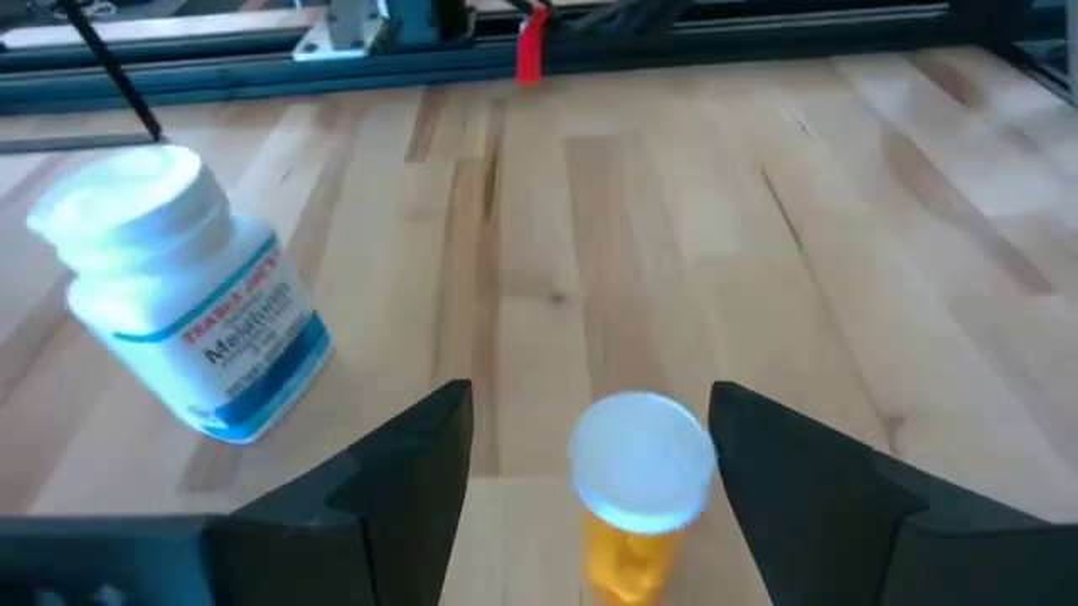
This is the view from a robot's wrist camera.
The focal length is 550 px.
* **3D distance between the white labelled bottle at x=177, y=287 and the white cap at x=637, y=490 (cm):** 12.4
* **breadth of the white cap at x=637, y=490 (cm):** 2.5
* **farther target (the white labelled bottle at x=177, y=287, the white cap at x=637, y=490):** white labelled bottle
